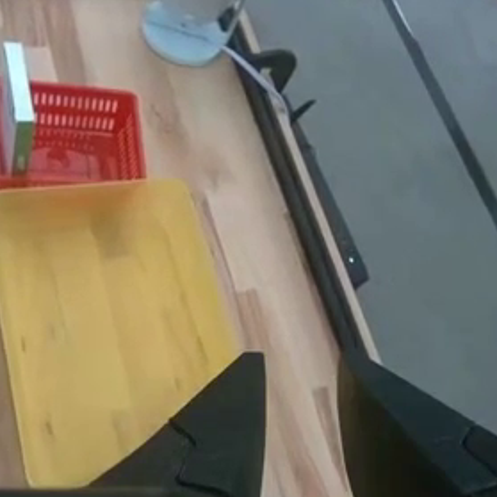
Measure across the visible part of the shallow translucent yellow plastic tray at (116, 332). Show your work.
Actual size ~ 20.1 cm
Edges: (3, 344), (223, 307)
Size in pixels = sqrt((223 - 3)**2 + (344 - 307)**2) = 223 px
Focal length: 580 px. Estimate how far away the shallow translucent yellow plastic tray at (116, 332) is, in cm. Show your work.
Depth = focal length * actual size / size in pixels = 580 * 20.1 / 223 = 52.3 cm
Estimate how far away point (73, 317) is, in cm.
53.1
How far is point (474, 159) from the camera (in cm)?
220.0
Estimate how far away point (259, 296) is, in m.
0.61
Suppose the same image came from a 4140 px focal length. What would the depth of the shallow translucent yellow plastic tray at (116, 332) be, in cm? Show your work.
Depth = focal length * actual size / size in pixels = 4140 * 20.1 / 223 = 373.2 cm
